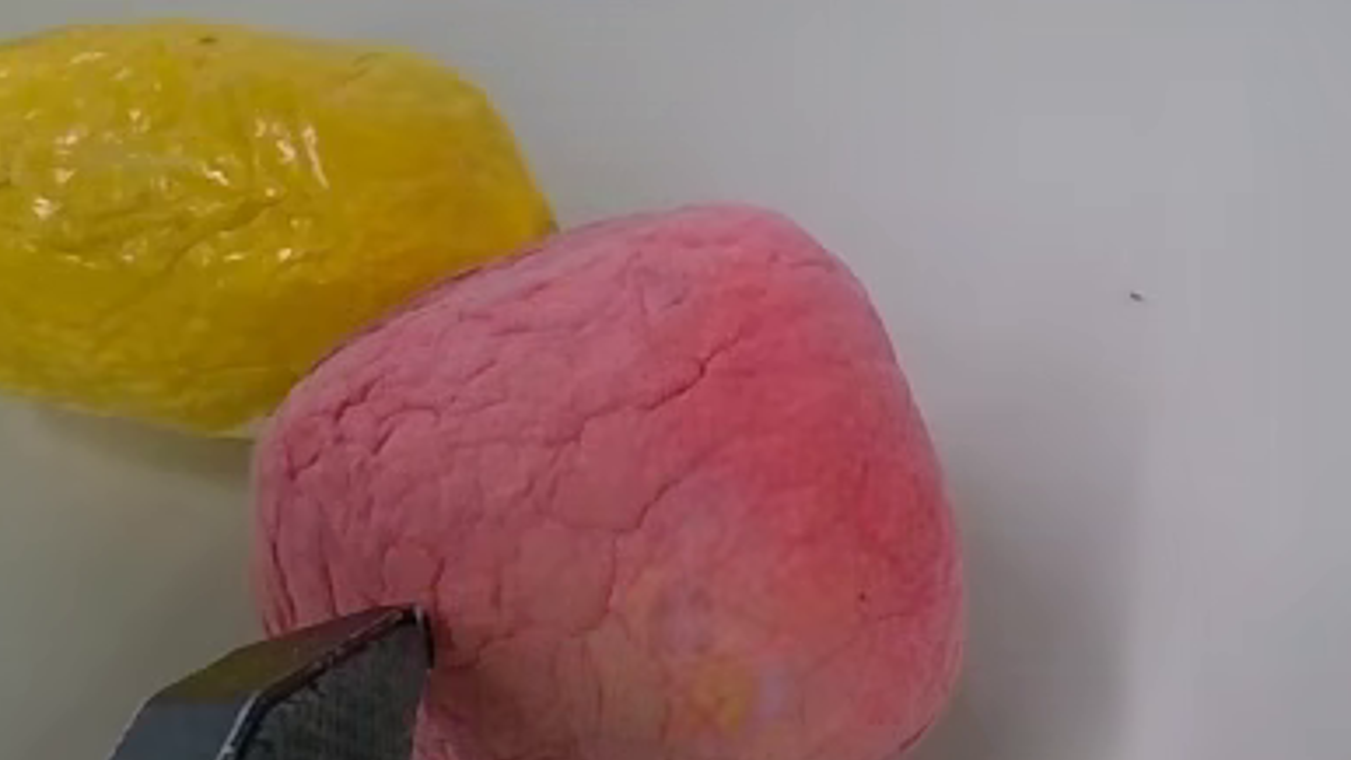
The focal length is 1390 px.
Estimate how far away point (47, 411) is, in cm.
17.0
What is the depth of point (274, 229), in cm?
14.1
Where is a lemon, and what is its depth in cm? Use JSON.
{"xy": [138, 218], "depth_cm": 14.1}
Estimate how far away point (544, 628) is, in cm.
10.4
